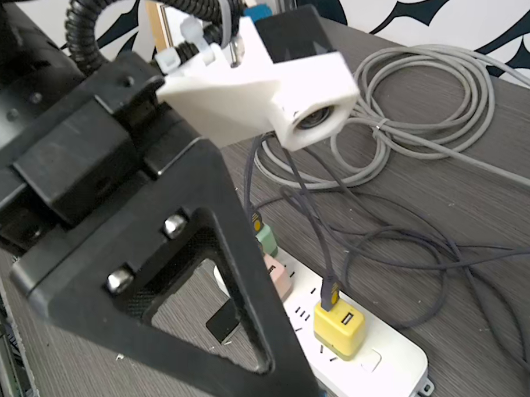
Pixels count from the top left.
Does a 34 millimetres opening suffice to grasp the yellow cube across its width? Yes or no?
no
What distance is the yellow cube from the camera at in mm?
Roughly 319 millimetres from the viewpoint.
